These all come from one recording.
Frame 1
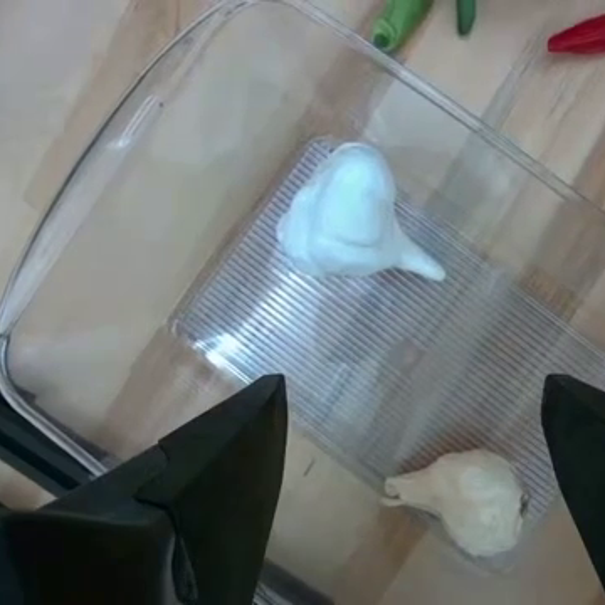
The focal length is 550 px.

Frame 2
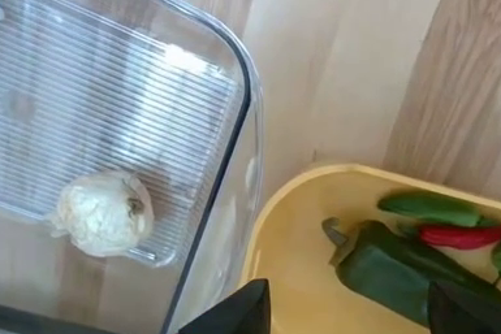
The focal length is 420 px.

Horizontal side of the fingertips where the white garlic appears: left
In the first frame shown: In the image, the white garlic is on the right.
